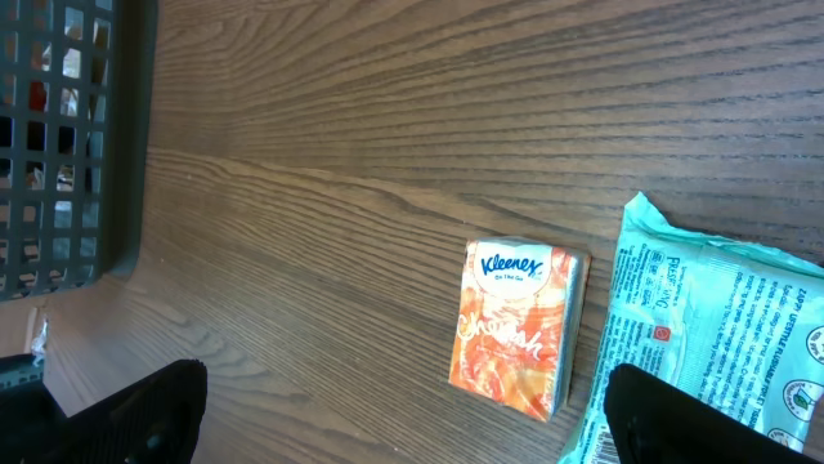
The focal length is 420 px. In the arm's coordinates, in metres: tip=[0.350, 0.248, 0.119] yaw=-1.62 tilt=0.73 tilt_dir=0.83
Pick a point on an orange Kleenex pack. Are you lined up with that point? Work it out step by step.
Orange Kleenex pack: pixel (524, 276)
Spot straight below the gripper: (542, 314)
Error right in the image ~ -0.007 m
Error up in the image ~ 0.016 m
Image right, in the arm's axes = (cos(yaw), sin(yaw)) = (cos(-1.62), sin(-1.62)) = (-0.049, -0.999)
Image up, in the arm's axes = (-sin(yaw), cos(yaw)) = (0.999, -0.049)
Move = error right * image right + error up * image up = -0.007 * (-0.049, -0.999) + 0.016 * (0.999, -0.049) = (0.016, 0.006) m
Target = tip + move = (0.350, 0.248) + (0.016, 0.006) = (0.366, 0.254) m
Distance to move = sqrt(0.016**2 + 0.006**2) = 0.017 m
Lined up (within 0.02 m)? 0.017 < 0.02, so yes
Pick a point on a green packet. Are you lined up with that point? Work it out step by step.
Green packet: pixel (716, 297)
Spot straight below the gripper: (542, 314)
Error right in the image ~ 0.060 m
Error up in the image ~ 0.013 m
Image right, in the arm's axes = (cos(yaw), sin(yaw)) = (cos(-1.62), sin(-1.62)) = (-0.049, -0.999)
Image up, in the arm's axes = (-sin(yaw), cos(yaw)) = (0.999, -0.049)
Move = error right * image right + error up * image up = 0.060 * (-0.049, -0.999) + 0.013 * (0.999, -0.049) = (0.010, -0.061) m
Target = tip + move = (0.350, 0.248) + (0.010, -0.061) = (0.360, 0.187) m
Distance to move = sqrt(0.010**2 + (-0.061)**2) = 0.062 m
Lined up (within 0.02 m)? 0.062 >= 0.02, so no
